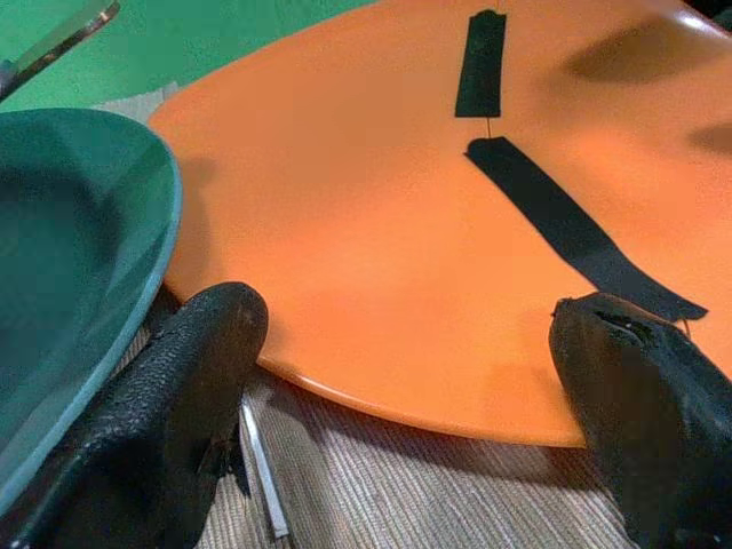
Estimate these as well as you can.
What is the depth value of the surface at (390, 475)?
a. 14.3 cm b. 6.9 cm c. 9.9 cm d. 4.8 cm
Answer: c
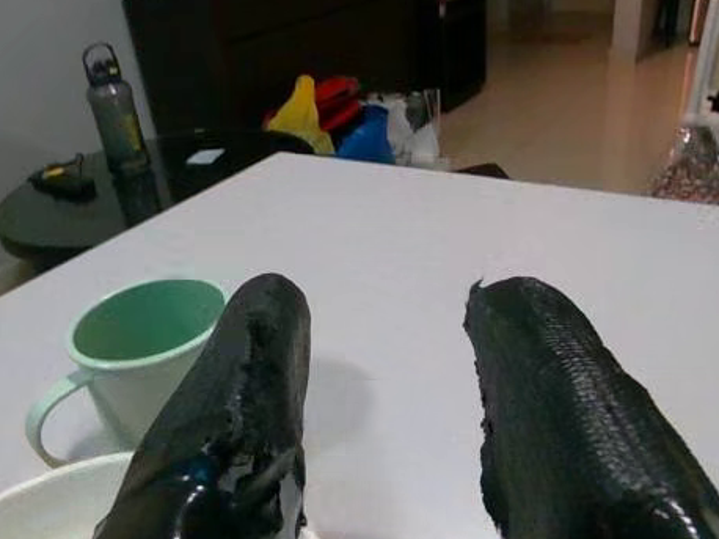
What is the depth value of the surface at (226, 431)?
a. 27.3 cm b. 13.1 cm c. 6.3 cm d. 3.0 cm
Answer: c
